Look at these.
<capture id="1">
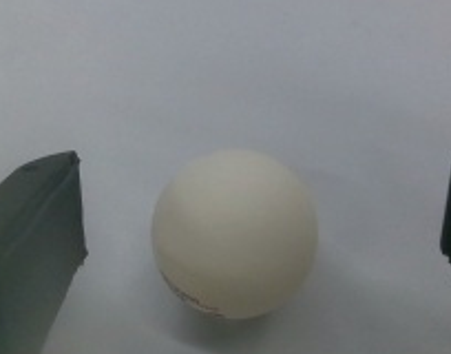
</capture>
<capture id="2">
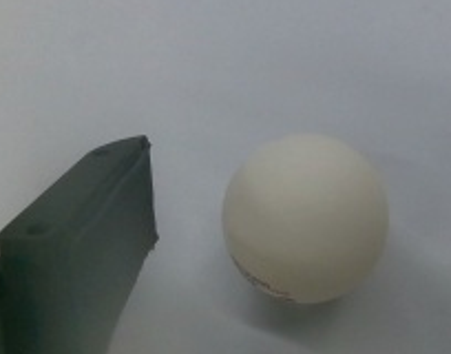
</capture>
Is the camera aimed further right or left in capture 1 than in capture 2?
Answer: right
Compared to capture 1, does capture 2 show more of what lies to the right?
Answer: no
